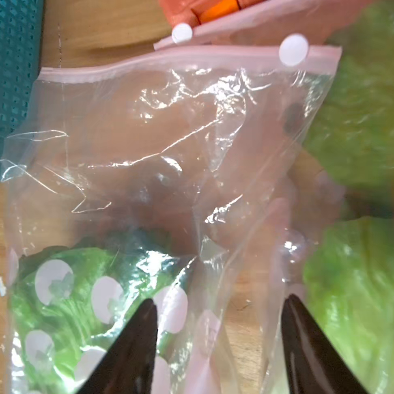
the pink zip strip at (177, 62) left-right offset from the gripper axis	3.5 centimetres left.
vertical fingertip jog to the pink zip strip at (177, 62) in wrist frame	5.5 centimetres up.
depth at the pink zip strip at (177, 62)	20.7 centimetres.
